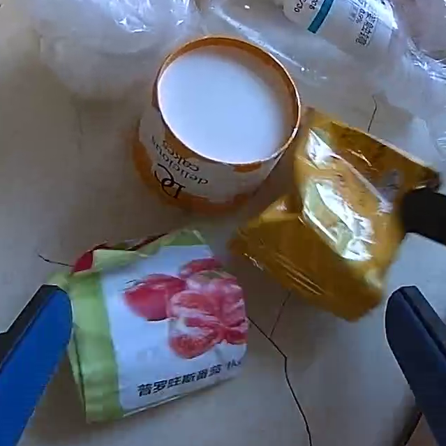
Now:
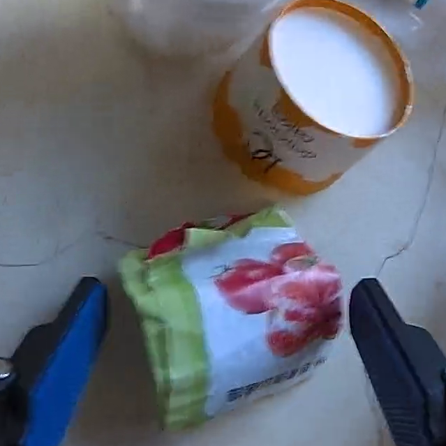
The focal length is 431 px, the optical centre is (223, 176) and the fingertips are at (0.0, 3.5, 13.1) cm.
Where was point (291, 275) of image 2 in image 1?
[193, 287]
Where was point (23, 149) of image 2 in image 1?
out of view
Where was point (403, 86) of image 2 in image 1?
[294, 110]
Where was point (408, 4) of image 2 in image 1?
[303, 29]
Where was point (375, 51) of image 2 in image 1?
[267, 79]
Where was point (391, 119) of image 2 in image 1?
[279, 143]
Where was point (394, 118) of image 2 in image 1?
[283, 141]
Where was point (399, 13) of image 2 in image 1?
[301, 37]
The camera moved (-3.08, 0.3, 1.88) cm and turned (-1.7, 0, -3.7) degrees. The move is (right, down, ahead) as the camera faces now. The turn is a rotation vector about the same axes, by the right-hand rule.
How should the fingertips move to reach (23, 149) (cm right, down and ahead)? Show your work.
Same point in image 1: out of view, so can't triangulate
Depth ~ 12.8 cm
Right of the camera ~ -6.4 cm
Down from the camera ~ -0.9 cm
From the fingertips = (right, down, depth) - fingertips = (-6.4, -0.9, 12.8) - (0.0, 3.5, 13.1) = (-6.4, -4.4, -0.3) cm
Would the fingertips close on that exact spot? no
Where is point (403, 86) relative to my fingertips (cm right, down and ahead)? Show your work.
Same point in image 1: (294, 110)
Lens distortion: too large to triangulate
Depth ~ 12.3 cm
Right of the camera ~ 5.6 cm
Down from the camera ~ -2.8 cm
From the fingertips = (right, down, depth) - fingertips = (5.6, -2.8, 12.3) - (0.0, 3.5, 13.1) = (5.6, -6.3, -0.8) cm
Would the fingertips close on that exact spot? no
